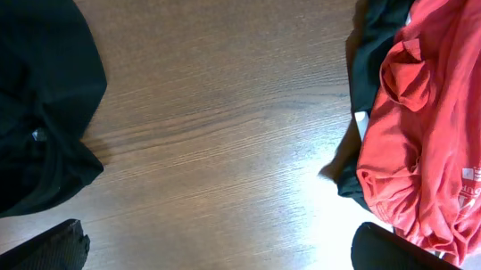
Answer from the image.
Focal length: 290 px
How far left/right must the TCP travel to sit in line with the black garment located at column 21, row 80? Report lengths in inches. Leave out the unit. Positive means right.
-8.1

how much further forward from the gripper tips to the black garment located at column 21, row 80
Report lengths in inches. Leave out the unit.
8.6

